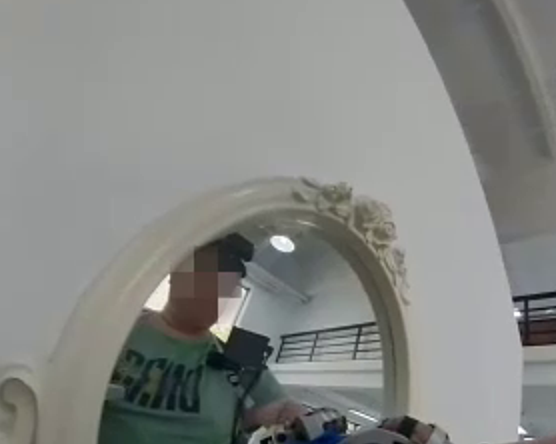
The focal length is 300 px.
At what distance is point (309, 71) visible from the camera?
0.600 meters

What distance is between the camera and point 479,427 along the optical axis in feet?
2.136

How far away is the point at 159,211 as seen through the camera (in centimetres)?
33.6

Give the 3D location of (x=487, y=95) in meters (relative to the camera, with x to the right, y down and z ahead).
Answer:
(2.974, -2.177, 4.025)

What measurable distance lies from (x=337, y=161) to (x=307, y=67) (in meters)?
0.202

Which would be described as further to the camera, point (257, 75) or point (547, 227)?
point (547, 227)

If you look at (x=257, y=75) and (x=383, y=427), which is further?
(x=257, y=75)

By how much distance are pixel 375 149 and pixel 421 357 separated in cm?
47.1

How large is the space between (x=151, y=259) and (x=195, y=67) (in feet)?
0.924

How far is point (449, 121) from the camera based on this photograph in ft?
4.207

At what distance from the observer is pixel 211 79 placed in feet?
1.449

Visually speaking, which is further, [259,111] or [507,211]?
[507,211]

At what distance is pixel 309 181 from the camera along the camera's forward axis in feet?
1.474

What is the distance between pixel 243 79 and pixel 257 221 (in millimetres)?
233

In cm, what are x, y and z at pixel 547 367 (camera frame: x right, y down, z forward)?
(316.4, 154.2, 235.4)

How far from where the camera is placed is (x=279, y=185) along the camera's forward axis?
1.364 feet

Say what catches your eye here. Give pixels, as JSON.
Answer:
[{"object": "mirror", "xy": [225, 393]}]

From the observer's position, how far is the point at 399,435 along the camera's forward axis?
0.285m
